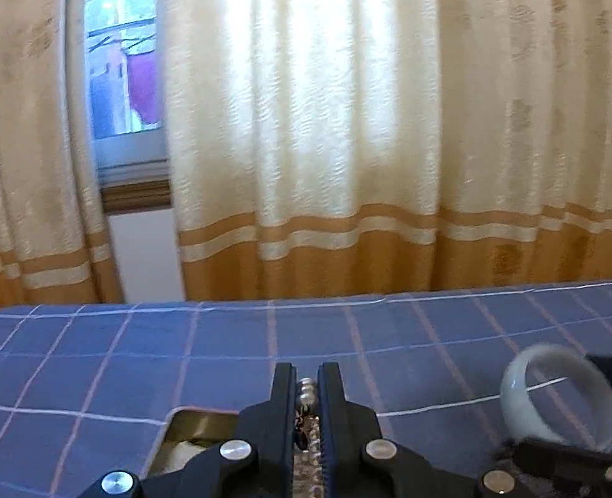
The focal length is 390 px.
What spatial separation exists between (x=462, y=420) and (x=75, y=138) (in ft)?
2.62

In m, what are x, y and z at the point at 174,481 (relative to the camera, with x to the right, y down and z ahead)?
(-0.028, 0.049, 0.067)

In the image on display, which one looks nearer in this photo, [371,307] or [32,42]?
[371,307]

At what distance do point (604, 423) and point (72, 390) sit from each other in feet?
1.40

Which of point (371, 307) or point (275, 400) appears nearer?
point (275, 400)

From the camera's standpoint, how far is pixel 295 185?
73.9 centimetres

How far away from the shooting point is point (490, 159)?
2.550 feet

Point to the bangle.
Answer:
[559, 395]

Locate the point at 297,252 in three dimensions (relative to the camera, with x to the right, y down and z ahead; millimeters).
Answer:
(-16, 7, 783)

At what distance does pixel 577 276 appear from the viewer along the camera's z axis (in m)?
0.97

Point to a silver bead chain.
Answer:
[307, 404]

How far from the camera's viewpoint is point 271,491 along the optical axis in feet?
0.22

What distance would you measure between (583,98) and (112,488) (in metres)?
1.19

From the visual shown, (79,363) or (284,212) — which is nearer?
(79,363)

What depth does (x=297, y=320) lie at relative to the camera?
0.44 metres

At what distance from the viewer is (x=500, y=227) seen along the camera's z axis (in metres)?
0.82

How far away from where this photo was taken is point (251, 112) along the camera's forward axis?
0.69m

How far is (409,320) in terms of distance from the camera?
43.4 centimetres

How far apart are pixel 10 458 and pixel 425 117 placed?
0.83m
